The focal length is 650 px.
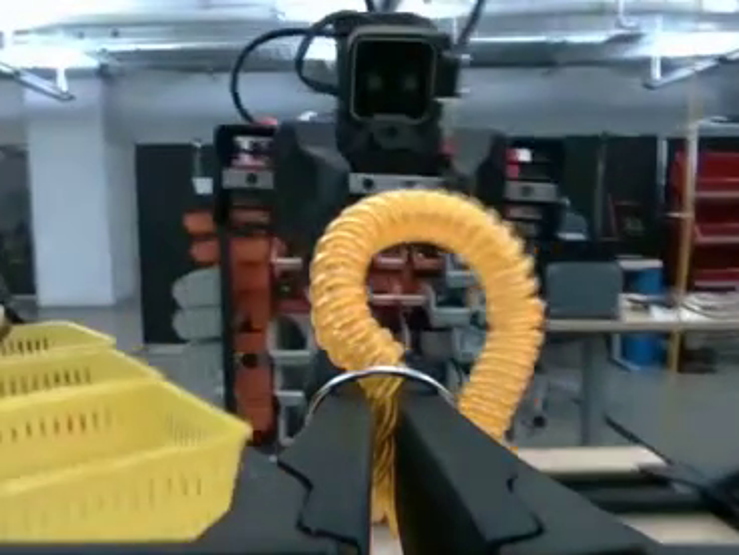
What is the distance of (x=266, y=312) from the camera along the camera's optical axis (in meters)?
2.615

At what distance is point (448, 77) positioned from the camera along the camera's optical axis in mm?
358

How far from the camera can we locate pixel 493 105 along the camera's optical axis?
4952mm

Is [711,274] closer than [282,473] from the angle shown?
No

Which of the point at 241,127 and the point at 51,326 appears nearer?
the point at 241,127

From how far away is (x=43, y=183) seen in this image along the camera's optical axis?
15.900 ft

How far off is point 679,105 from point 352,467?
5604mm

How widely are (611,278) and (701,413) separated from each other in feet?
6.062

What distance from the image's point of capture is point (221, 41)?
14.852 feet

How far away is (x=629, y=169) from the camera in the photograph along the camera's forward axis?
4.930m

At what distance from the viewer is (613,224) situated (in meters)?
4.912

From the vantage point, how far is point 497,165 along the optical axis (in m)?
0.328

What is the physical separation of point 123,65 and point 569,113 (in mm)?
3375

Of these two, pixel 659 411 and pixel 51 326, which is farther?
pixel 659 411

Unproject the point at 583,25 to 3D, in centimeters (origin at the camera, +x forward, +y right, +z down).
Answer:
(456.0, 143.4, -170.6)

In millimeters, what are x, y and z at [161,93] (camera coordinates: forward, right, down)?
(4845, -1591, -1402)

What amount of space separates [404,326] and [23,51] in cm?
399.7

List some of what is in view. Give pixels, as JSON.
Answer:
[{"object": "yellow coiled ring", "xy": [430, 304]}]
